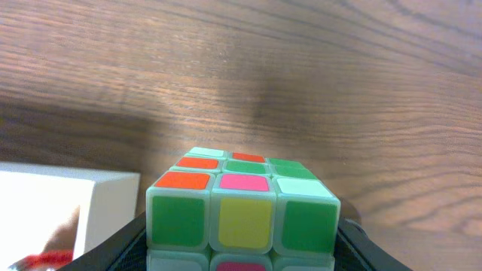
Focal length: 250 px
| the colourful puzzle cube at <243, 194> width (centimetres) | 1.8 |
